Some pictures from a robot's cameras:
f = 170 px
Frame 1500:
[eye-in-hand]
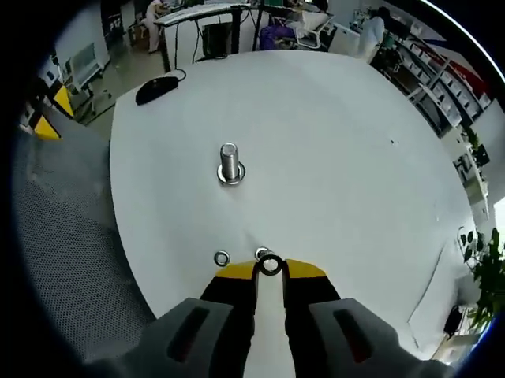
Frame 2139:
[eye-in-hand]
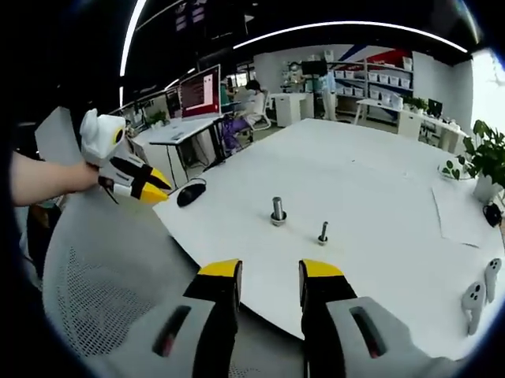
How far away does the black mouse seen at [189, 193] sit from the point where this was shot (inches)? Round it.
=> 20in
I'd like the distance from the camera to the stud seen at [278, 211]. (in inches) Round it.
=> 14in
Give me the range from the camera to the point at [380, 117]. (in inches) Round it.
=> 153in
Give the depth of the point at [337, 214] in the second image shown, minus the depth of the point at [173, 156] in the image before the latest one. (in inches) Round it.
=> 6in
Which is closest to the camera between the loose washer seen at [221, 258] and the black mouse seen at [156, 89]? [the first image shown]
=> The loose washer
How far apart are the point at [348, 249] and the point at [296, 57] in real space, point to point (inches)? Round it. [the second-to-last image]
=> 24in
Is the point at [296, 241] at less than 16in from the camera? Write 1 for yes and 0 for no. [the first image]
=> 1
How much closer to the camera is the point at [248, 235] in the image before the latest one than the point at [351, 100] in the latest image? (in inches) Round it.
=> 167in
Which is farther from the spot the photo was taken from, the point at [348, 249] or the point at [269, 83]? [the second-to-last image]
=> The point at [269, 83]
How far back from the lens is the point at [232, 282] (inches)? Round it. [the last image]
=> 3in
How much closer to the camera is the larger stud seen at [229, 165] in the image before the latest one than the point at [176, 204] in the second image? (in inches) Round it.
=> 12in
